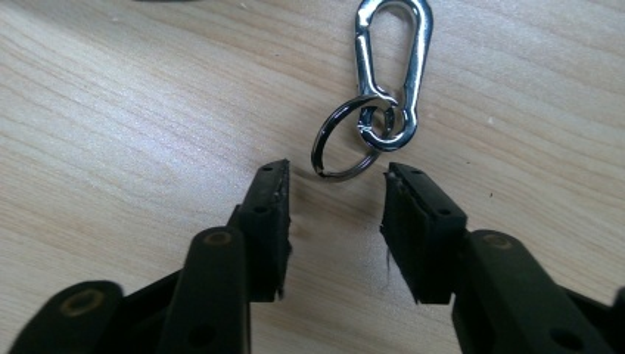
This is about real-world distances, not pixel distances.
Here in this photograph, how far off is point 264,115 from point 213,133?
0.061 feet

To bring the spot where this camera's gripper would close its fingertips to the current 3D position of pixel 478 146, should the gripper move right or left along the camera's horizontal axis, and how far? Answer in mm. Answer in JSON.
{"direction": "right", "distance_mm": 48}

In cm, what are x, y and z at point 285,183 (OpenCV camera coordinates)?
(-0.7, 0.2, 8.8)

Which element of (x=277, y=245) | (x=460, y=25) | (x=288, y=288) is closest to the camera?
(x=277, y=245)

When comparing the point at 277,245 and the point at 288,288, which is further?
the point at 288,288

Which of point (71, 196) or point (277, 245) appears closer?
point (277, 245)

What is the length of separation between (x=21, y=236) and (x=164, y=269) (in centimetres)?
5.4

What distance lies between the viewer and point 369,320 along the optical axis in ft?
0.416

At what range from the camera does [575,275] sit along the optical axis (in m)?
0.121

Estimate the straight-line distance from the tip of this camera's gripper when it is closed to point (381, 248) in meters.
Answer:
0.027

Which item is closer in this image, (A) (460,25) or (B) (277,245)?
(B) (277,245)

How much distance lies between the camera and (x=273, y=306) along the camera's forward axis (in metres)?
0.126

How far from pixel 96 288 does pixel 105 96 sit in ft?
0.243

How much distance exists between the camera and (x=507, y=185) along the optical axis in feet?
0.367

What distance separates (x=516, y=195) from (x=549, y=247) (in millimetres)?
25

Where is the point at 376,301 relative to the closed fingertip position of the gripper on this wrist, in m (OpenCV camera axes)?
(0.016, 0.042, 0.012)

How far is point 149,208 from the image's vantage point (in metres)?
0.116

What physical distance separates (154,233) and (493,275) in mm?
110

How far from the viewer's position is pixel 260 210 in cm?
7.2

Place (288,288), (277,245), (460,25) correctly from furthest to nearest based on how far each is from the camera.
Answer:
(288,288) > (460,25) > (277,245)

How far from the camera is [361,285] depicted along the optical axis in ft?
0.403

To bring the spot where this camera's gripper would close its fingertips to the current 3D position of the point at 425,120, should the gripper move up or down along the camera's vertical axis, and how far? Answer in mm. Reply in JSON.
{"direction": "up", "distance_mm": 25}

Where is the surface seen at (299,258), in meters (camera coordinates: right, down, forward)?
(-0.004, 0.031, 0.120)

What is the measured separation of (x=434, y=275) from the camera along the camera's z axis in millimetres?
73

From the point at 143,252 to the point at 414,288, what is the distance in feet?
0.323

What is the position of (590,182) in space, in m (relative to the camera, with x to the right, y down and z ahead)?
(0.097, 0.002, 0.111)

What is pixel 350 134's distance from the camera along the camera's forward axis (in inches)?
4.25
